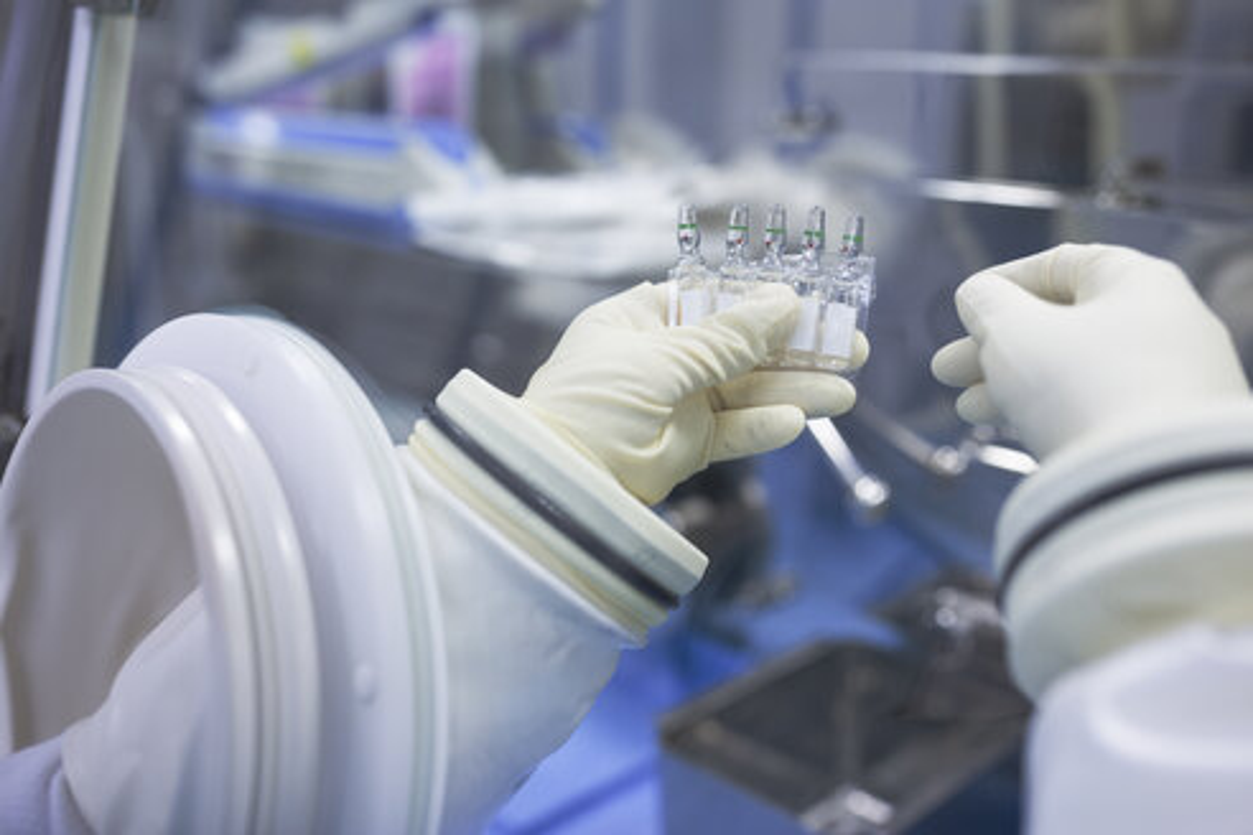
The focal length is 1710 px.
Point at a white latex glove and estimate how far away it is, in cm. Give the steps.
Position in the image: (678, 388)
Edges: (523, 398), (864, 360)
Size in the image = sqrt((864 - 523)^2 + (398 - 360)^2) = 343 px
Actual size: about 14.4 cm
Distance = focal length * actual size / size in the image = 1710 * 14.4 / 343 = 71.8 cm
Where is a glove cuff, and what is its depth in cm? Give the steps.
Position in the image: (556, 502)
Edges: (434, 406), (676, 602)
Size in the image = sqrt((676 - 434)^2 + (602 - 406)^2) = 311 px
Actual size: about 12.3 cm
Distance = focal length * actual size / size in the image = 1710 * 12.3 / 311 = 67.6 cm
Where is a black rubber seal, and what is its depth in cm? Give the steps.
Position in the image: (551, 512)
Edges: (424, 411), (673, 607)
Size in the image = sqrt((673 - 424)^2 + (607 - 411)^2) = 317 px
Actual size: about 12.5 cm
Distance = focal length * actual size / size in the image = 1710 * 12.5 / 317 = 67.4 cm
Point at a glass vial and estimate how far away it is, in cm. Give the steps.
Position in the image: (808, 294)
Edges: (800, 367), (818, 207)
Size in the image = sqrt((818 - 800)^2 + (367 - 207)^2) = 161 px
Actual size: about 7.0 cm
Distance = focal length * actual size / size in the image = 1710 * 7.0 / 161 = 74.3 cm
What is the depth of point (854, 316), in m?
0.738
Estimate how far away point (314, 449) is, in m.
0.672
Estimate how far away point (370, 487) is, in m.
0.663
